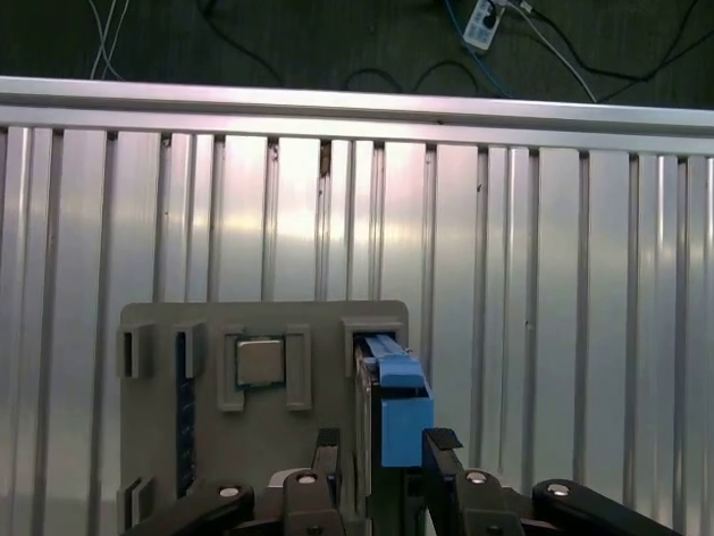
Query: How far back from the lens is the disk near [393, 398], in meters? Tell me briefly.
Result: Maybe 0.175 metres.
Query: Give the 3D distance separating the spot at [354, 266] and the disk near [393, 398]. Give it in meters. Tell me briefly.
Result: approx 0.170 metres
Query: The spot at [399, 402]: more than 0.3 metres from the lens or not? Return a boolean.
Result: False
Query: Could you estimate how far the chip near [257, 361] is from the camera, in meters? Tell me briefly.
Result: Somewhere near 0.312 metres.
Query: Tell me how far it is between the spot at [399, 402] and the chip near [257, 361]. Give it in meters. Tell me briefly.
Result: Just about 0.163 metres.
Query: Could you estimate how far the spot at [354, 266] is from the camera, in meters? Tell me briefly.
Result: Depth: 0.336 metres.
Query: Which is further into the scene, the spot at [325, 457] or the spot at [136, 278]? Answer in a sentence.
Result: The spot at [136, 278], it's more distant.
